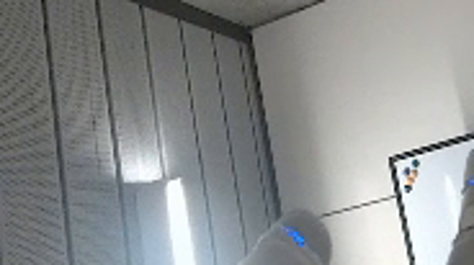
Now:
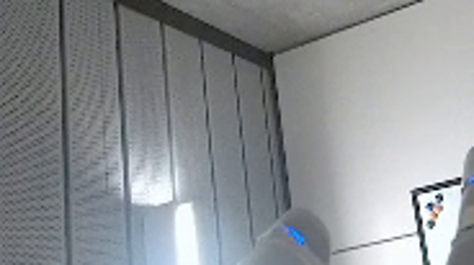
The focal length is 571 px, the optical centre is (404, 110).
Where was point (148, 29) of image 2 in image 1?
[128, 13]
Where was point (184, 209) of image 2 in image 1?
[174, 185]
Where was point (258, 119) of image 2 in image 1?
[239, 93]
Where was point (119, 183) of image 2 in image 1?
[111, 165]
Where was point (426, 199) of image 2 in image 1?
[403, 165]
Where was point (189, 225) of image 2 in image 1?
[179, 201]
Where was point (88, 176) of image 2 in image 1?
[81, 159]
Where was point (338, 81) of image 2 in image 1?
[316, 53]
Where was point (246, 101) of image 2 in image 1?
[227, 77]
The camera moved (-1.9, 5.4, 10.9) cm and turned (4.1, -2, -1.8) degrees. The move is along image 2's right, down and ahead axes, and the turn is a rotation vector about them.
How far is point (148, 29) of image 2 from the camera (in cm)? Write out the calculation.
Match in image 1: (128, 13)
Lens distortion: small, but non-square pixels can throw off triangulation
Depth ≈ 194.3 cm
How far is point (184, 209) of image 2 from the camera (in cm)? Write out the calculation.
Match in image 1: (174, 185)
Lens distortion: small, but non-square pixels can throw off triangulation
Depth ≈ 175.7 cm
